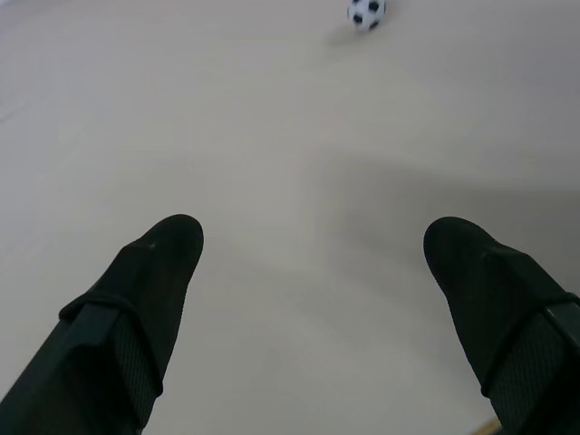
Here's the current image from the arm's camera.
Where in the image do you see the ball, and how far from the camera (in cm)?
(367, 14), 25.2 cm

